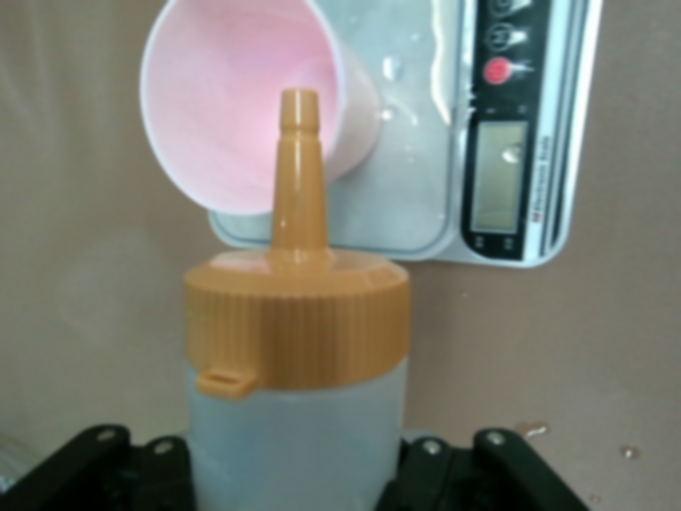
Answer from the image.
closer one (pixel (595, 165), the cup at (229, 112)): cup at (229, 112)
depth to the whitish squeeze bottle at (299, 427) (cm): 7.5
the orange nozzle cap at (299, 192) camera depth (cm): 9.6
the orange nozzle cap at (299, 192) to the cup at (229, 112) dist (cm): 8.9
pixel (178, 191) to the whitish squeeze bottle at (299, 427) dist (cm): 26.4
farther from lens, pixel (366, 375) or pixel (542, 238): pixel (542, 238)
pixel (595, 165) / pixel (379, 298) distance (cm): 17.8
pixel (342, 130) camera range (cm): 13.2
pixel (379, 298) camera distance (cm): 8.9
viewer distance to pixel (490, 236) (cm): 21.3
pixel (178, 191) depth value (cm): 30.1
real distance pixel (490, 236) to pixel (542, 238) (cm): 2.5
